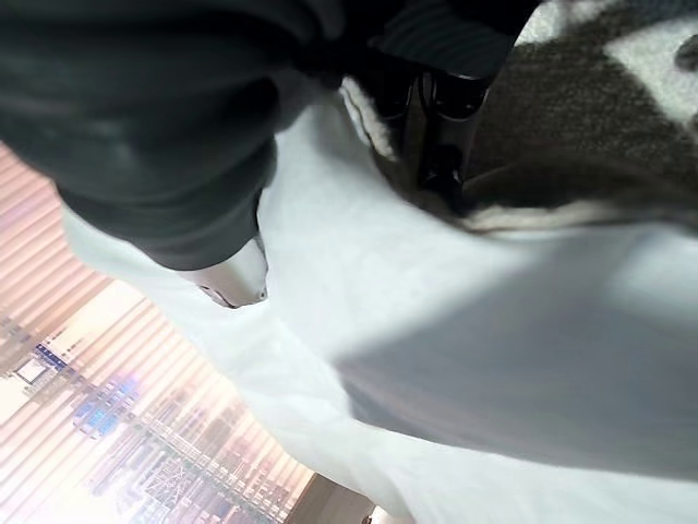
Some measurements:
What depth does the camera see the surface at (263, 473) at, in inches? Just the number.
36.2
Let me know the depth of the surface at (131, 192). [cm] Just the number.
6.3
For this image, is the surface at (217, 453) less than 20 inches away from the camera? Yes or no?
No
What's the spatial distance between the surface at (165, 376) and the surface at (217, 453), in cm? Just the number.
23.7
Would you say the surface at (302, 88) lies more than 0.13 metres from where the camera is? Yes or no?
No
